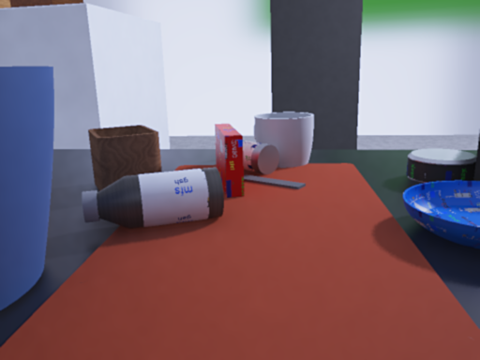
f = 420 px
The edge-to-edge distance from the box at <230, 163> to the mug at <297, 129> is 6.4 centimetres.
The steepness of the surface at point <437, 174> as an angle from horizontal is 90 degrees.
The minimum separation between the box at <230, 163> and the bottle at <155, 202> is 4.0 centimetres.
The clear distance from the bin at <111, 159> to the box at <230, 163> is 7.6 centimetres.
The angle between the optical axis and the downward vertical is 75 degrees.
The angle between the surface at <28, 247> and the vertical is 12 degrees.
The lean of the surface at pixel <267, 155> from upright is 0 degrees.
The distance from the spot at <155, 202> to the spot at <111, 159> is 14.1 centimetres.
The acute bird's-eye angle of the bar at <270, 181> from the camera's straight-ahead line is 54 degrees.
